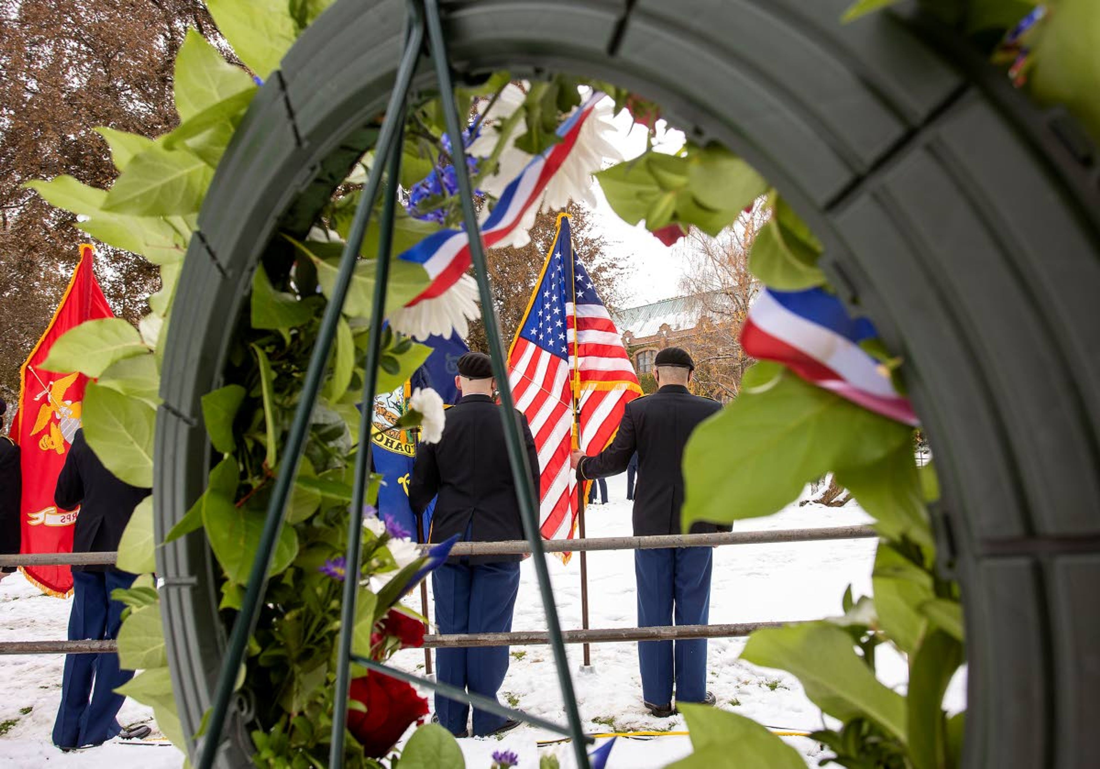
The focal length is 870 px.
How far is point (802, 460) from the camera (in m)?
1.205
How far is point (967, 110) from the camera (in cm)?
113.9
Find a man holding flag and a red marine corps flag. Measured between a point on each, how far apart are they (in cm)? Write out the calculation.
Man holding flag: at (660, 516), depth ≈ 400.0 cm
Red marine corps flag: at (54, 429), depth ≈ 493.7 cm
Gap across the image ≈ 332.9 cm
Depth gap = 493.7 - 400.0 = 93.7 cm
Total distance = √(gap across the image² + depth gap²) = √(332.9² + 93.7²) = 345.8 cm
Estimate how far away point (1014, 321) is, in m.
1.126
